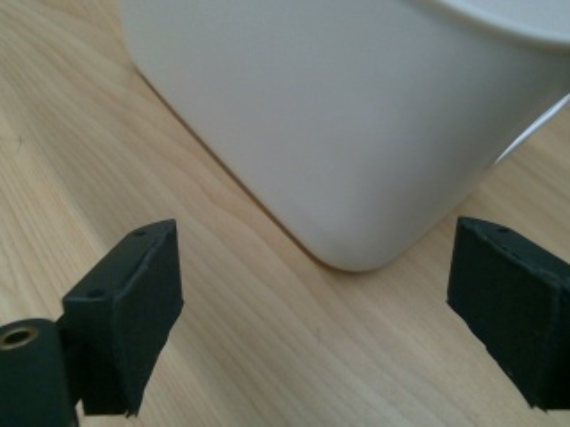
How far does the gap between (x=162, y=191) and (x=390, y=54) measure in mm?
155

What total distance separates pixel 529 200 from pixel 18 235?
1.097 ft

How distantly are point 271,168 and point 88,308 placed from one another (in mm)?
144

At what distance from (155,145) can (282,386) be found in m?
0.16

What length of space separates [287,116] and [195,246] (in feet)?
0.29

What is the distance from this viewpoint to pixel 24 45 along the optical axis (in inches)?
10.83

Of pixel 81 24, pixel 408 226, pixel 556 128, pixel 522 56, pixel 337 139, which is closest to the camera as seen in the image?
pixel 522 56

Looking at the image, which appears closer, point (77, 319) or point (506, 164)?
point (77, 319)

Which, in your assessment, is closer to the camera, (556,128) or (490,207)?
(490,207)

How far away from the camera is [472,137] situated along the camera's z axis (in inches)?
4.98

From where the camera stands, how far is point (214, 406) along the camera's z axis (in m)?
0.17

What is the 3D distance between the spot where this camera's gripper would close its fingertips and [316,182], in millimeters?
70

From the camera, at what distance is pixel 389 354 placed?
0.649ft

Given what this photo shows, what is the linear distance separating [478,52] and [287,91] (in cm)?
7.8

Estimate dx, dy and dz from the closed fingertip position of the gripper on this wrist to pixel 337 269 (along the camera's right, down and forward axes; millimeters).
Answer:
(22, 25, 109)

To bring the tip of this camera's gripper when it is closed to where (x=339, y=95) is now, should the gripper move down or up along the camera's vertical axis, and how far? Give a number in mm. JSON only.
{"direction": "up", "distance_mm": 50}

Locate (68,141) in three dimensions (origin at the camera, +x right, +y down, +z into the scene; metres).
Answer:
(-0.131, -0.044, 0.233)

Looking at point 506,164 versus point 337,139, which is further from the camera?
point 506,164

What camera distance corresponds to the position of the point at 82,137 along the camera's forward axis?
237 mm

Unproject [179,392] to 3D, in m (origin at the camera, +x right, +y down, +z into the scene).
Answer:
(-0.046, 0.078, 0.168)

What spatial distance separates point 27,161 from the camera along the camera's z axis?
0.22 meters

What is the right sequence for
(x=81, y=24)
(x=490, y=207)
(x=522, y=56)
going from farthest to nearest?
(x=81, y=24), (x=490, y=207), (x=522, y=56)

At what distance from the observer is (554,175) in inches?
12.44

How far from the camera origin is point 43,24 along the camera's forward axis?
29.4 cm

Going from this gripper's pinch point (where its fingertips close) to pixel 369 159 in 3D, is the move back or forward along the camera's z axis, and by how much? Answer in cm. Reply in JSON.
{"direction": "forward", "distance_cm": 3.6}

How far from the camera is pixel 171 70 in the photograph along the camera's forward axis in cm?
23.1

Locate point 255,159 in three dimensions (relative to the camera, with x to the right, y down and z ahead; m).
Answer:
(-0.016, -0.029, 0.207)
